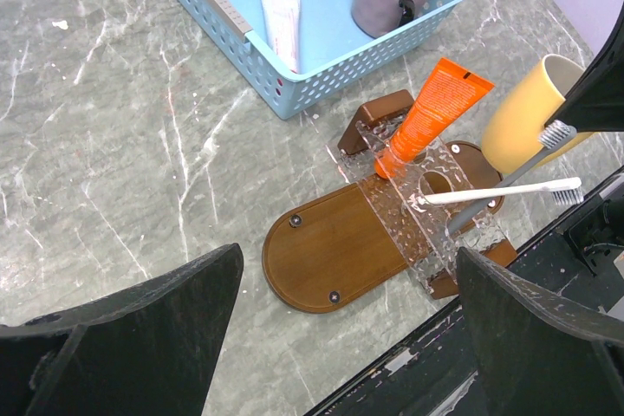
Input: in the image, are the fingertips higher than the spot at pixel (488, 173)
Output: No.
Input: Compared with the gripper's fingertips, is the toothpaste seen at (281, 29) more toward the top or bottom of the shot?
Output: Top.
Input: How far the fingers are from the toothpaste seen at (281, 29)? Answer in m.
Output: 0.363 m.
